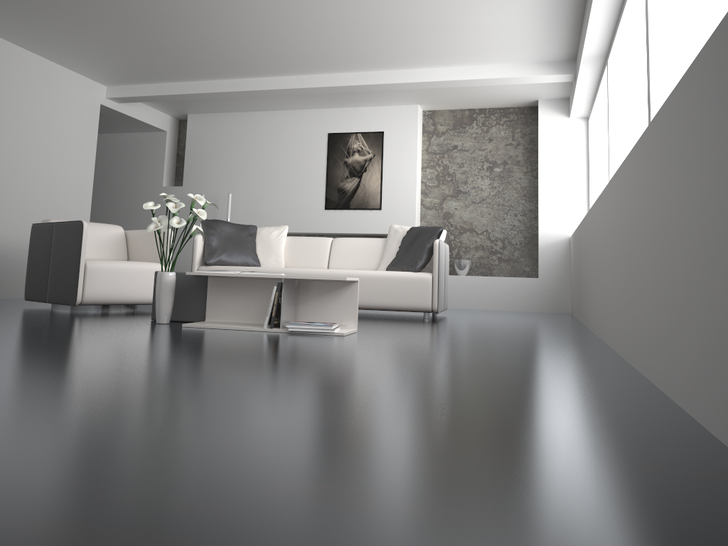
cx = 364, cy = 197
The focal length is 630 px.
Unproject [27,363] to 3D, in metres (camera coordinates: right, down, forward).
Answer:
(-1.10, 0.54, 2.04)

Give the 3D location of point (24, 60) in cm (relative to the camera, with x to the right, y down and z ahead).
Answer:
(-343, -139, 633)

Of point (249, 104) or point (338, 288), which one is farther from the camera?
point (249, 104)

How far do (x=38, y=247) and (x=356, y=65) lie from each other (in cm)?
343

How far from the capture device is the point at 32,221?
643 cm

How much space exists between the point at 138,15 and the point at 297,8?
4.64 ft

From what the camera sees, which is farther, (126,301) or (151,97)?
(151,97)

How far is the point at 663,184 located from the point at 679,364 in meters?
0.54

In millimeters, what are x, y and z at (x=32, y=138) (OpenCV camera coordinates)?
(-3408, -605, 6433)

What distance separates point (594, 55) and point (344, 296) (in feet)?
10.4

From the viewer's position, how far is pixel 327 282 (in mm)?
3741

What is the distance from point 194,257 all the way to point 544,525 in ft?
16.9

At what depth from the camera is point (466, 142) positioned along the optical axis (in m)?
7.92

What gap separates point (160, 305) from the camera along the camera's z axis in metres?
3.77

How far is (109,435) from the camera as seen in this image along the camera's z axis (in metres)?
1.19

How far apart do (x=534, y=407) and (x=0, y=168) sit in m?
6.00

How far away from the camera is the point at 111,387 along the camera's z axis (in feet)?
5.52

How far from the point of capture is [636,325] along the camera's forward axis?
7.94 ft

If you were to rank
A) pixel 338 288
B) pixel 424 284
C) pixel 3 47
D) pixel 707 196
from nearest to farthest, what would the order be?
1. pixel 707 196
2. pixel 338 288
3. pixel 424 284
4. pixel 3 47

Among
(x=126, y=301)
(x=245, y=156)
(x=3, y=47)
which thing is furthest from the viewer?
(x=245, y=156)

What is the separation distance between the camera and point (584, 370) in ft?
7.66

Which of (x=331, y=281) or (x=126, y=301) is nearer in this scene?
(x=331, y=281)

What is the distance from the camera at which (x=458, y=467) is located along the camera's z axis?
1.06 m
